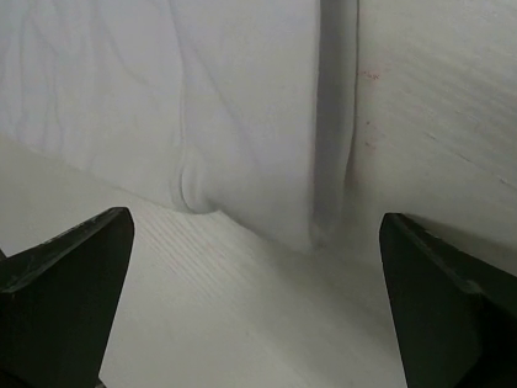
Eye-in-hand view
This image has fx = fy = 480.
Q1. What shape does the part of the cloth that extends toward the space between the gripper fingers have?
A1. It narrows to a blunt, corner-like point.

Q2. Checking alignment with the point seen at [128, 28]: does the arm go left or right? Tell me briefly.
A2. For the point seen at [128, 28], it's left.

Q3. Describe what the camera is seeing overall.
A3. A piece of white cloth with creases lies on a pale surface with fine lines in it. Two dark gripper fingers come in from the left and right near the bottom, and the lighting is dim.

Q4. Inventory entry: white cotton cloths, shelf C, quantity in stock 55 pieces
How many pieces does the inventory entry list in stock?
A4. 55 pieces

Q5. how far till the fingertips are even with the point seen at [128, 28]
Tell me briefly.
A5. About 10 cm along the axis.

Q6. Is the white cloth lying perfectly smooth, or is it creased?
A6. The white cloth is creased, with several folds and wrinkles running along it.

